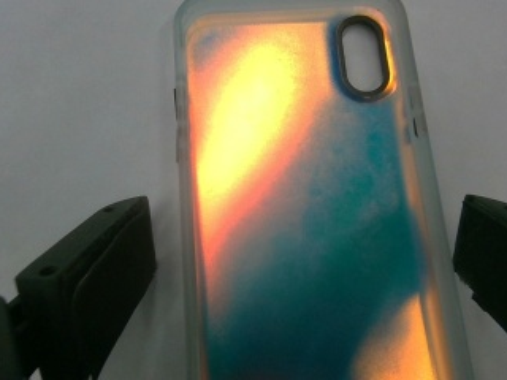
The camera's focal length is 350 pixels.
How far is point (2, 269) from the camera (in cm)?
9.8
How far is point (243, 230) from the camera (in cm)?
10.3
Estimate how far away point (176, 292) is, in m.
0.10
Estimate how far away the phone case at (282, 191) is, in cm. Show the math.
True size: about 8.1 cm
Opposite edges: (181, 197), (436, 184)
Apparent size = sqrt((436 - 181)^2 + (197 - 184)^2) = 255 px
Depth = focal length * true size / apparent size = 350 * 8.1 / 255 = 11.1 cm
